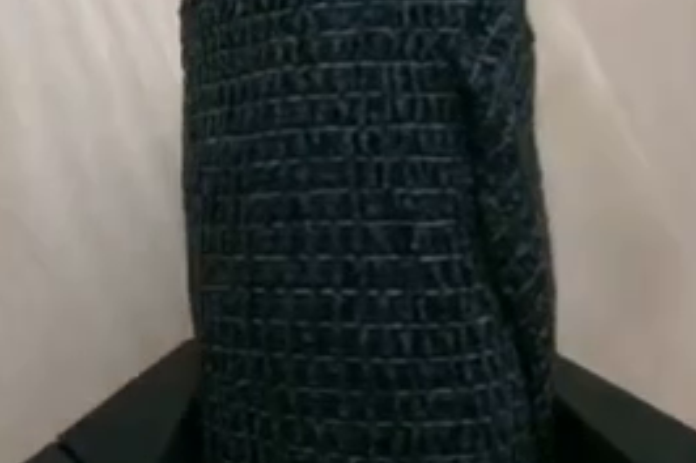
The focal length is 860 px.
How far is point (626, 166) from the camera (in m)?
0.13
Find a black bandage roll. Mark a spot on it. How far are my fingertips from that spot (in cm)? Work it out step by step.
Where the fingertips would meet: at (351, 375), depth ≈ 10.9 cm
Black bandage roll: at (370, 221), depth ≈ 7.6 cm
Ahead = object depth - fingertip depth = 7.6 - 10.9 = -3.3 cm
Right of the fingertips ≈ -0.2 cm
Down from the fingertips ≈ -1.9 cm
Total distance = sqrt(ahead^2 + right^2 + down^2) = sqrt((-3.3)^2 + (-0.2)^2 + (-1.9)^2) = 3.8 cm
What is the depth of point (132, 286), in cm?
12.3
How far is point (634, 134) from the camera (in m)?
0.14
